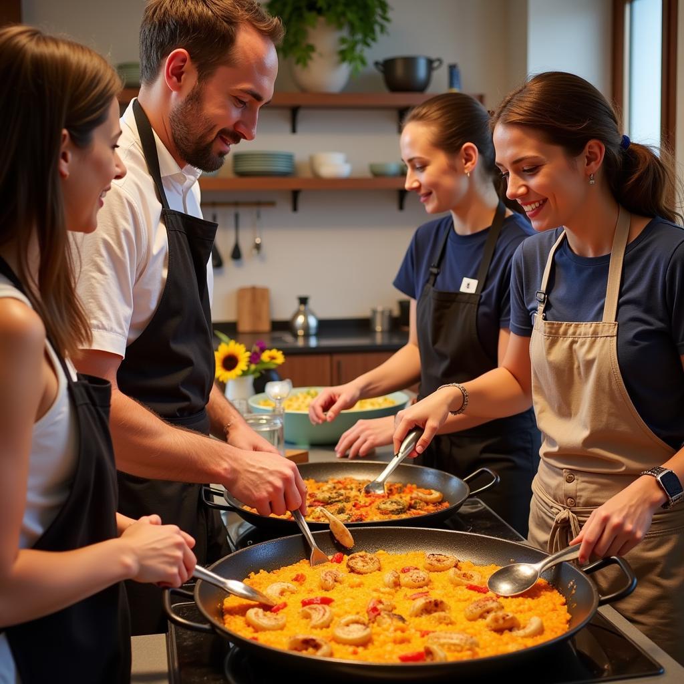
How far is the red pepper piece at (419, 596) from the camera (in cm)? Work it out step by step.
Edges: (408, 598), (429, 592)
Real size ≈ 3.2 cm
Size in the image = √((429 − 408)² + (598 − 592)²) = 22 px
Focal length ≈ 830 px
Distance from the camera = focal length × real size ÷ size in the image = 830 × 3.2 ÷ 22 = 120.7 cm
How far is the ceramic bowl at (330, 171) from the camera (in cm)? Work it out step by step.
Edges: (313, 172), (351, 169)
Real size ≈ 23.4 cm
Size in the image = √((351 − 313)² + (172 − 169)²) = 38 px
Distance from the camera = focal length × real size ÷ size in the image = 830 × 23.4 ÷ 38 = 511.1 cm
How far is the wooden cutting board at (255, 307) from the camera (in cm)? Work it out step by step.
Edges: (253, 286), (253, 334)
Real size ≈ 31.1 cm
Size in the image = 334 − 286 = 48 px
Distance from the camera = focal length × real size ÷ size in the image = 830 × 31.1 ÷ 48 = 537.8 cm
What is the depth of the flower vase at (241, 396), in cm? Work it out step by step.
Edges: (242, 376), (242, 414)
Real size ≈ 13.0 cm
Size in the image = 414 − 376 = 38 px
Distance from the camera = focal length × real size ÷ size in the image = 830 × 13.0 ÷ 38 = 283.9 cm
